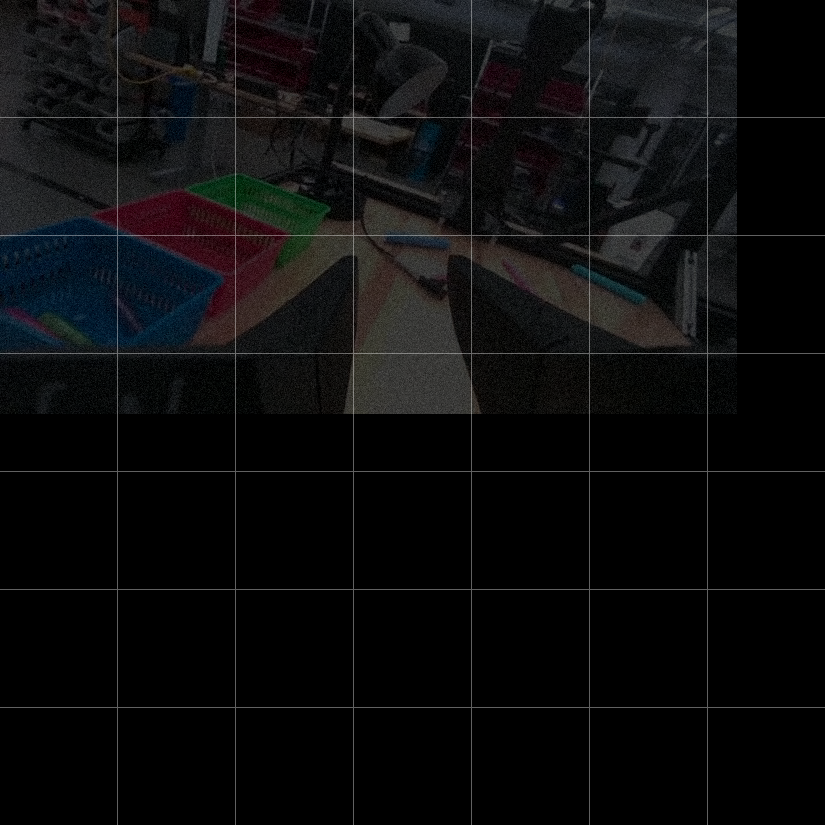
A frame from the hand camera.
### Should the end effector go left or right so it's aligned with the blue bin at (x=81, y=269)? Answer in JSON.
{"estimate": "left"}

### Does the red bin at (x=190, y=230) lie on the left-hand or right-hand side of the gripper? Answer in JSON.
{"estimate": "left"}

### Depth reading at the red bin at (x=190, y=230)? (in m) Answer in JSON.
{"estimate_m": 0.44}

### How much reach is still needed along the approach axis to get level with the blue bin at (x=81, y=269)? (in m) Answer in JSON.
{"estimate_m": 0.20}

